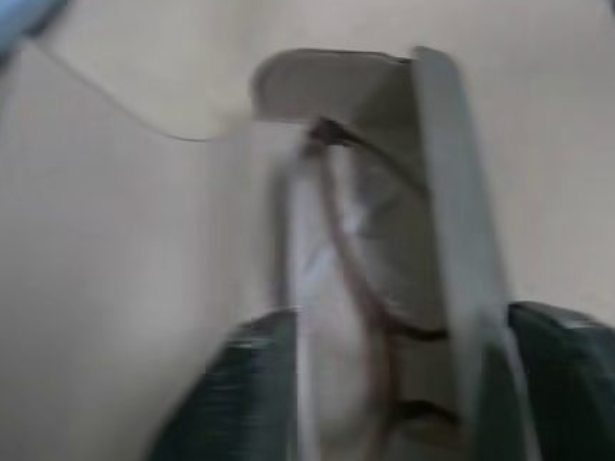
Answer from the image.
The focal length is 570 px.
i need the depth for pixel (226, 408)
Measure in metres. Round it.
~0.07m
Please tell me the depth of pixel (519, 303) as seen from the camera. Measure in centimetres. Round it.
~10cm
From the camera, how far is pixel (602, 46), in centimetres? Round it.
~19cm
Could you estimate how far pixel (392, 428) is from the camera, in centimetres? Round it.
~11cm
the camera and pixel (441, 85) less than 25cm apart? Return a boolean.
True
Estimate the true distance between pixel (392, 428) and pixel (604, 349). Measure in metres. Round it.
~0.05m
